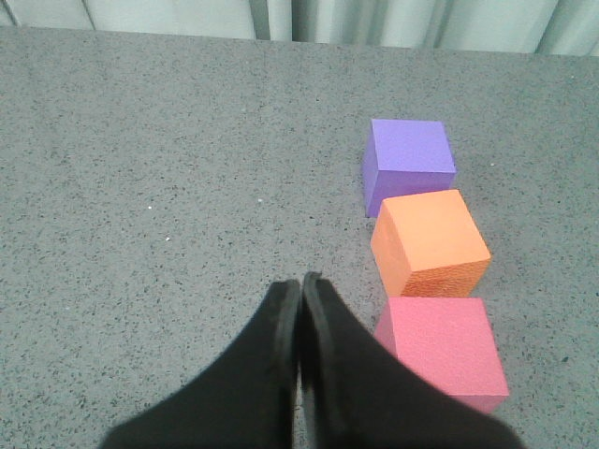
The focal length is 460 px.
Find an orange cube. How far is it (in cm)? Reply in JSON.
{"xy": [429, 248], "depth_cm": 31.0}
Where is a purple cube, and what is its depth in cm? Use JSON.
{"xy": [408, 159], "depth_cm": 36.6}
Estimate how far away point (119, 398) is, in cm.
29.8
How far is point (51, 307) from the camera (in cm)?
33.6
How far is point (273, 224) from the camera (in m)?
0.39
